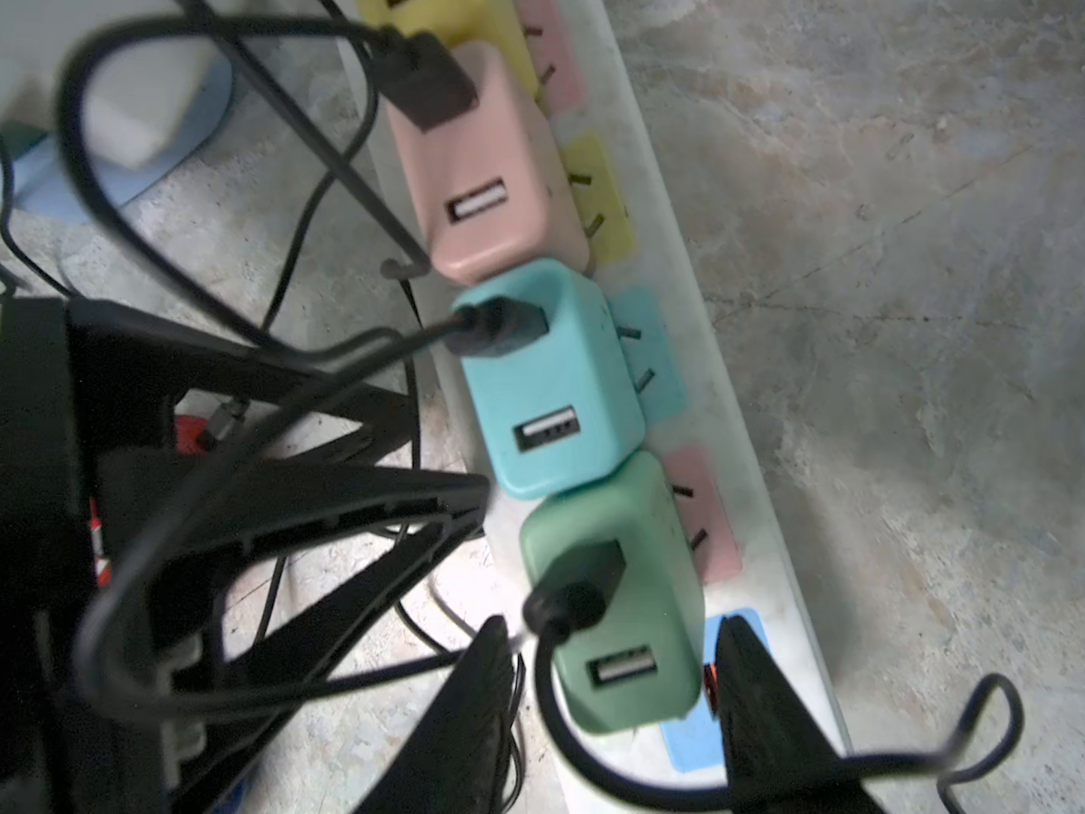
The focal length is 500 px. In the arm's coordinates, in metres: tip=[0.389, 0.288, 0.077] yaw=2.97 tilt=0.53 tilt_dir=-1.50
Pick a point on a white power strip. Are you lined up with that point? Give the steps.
White power strip: at (749, 460)
Where the gripper would land: (605, 646)
Error right in the picture ≈ 0.033 m
Error up in the picture ≈ 0.028 m
Picture right, in the arm's axes = (cos(yaw), sin(yaw)) = (cos(2.97), sin(2.97)) = (-0.985, 0.171)
Picture up, in the arm's axes = (-sin(yaw), cos(yaw)) = (-0.171, -0.985)
Move = error right · picture right + error up · picture up = 0.033 · (-0.985, 0.171) + 0.028 · (-0.171, -0.985) = (-0.037, -0.022) m
Target = tip + move = (0.389, 0.288) + (-0.037, -0.022) = (0.352, 0.266) m
Length of the move = √((-0.037)² + (-0.022)²) = 0.043 m
Lined up (within 0.02 m)? 0.043 ≥ 0.02, so no
